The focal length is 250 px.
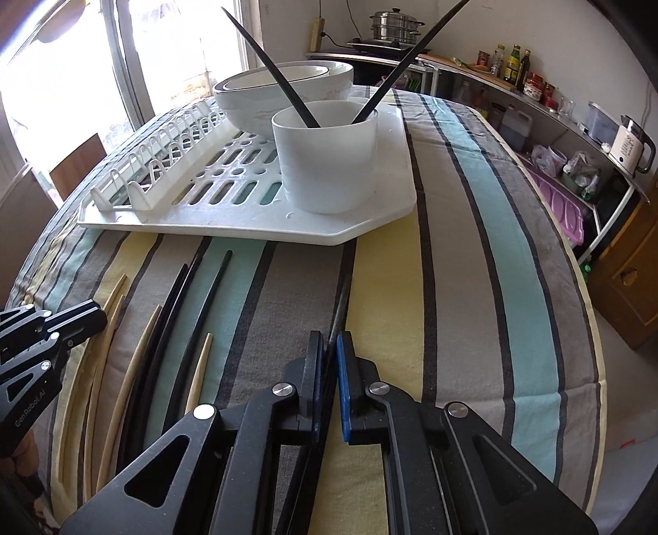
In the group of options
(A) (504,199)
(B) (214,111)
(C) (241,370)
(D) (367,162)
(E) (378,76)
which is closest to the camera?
(C) (241,370)

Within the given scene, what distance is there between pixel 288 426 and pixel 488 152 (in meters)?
0.357

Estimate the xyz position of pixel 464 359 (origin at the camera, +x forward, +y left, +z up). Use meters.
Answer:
(0.121, -0.077, -0.047)

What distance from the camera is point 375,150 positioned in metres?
0.147

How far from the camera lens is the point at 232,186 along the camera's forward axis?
0.658ft

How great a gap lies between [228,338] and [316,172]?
109mm

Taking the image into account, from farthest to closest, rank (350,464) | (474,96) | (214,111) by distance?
(474,96)
(214,111)
(350,464)

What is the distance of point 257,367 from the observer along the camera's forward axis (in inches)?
4.86

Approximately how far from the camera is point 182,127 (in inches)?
11.45

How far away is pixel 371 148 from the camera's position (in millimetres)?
140

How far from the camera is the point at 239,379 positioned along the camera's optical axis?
11.9 cm

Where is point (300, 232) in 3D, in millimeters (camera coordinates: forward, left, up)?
(147, 15, 26)

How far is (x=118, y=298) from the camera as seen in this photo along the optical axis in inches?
5.81

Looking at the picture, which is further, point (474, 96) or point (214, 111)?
point (474, 96)

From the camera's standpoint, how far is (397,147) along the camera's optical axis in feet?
0.689

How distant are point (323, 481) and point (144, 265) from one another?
7.58 inches

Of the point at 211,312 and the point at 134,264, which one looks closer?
the point at 211,312

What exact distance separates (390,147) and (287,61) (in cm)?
135.4

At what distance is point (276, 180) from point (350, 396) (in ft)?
0.589

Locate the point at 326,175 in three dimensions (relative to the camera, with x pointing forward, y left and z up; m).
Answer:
(0.143, 0.000, 0.060)

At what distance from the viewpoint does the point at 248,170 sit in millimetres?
215

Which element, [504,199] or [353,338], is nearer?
[353,338]

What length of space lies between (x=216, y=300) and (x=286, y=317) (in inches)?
1.82
